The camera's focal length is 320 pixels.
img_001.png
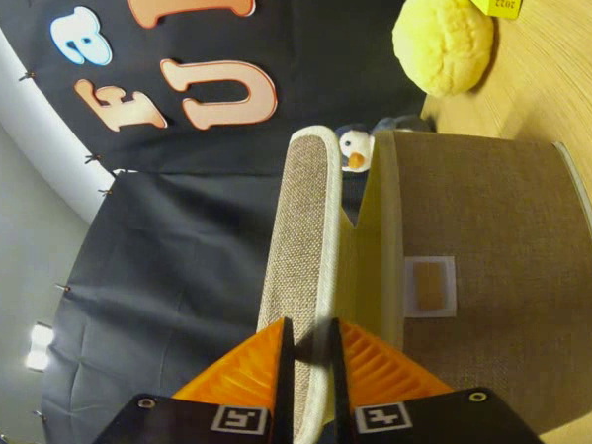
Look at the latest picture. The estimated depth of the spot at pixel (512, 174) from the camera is 18.5 centimetres.
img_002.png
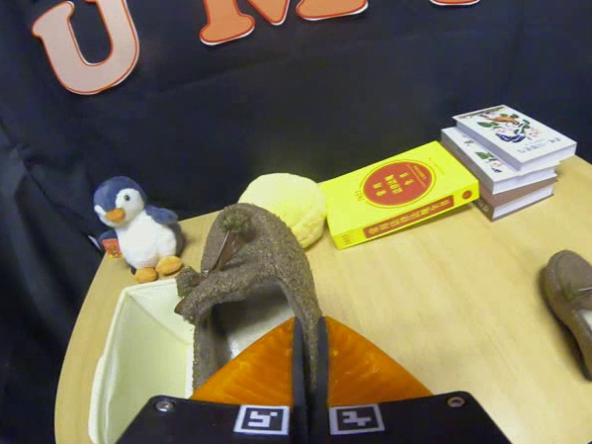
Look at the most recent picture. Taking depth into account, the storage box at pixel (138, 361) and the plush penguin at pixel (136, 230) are 29.6 centimetres apart.
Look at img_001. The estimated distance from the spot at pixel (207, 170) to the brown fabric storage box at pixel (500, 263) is 121.7 centimetres.
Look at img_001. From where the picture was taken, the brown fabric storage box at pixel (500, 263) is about 15.6 centimetres away.
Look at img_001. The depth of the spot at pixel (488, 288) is 15.0 centimetres.
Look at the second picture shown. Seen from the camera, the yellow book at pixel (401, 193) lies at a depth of 52.9 centimetres.
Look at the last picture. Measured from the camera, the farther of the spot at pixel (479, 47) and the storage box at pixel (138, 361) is the spot at pixel (479, 47).
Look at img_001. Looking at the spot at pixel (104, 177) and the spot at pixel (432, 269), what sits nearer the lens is the spot at pixel (432, 269).
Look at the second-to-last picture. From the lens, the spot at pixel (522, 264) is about 15.3 centimetres away.
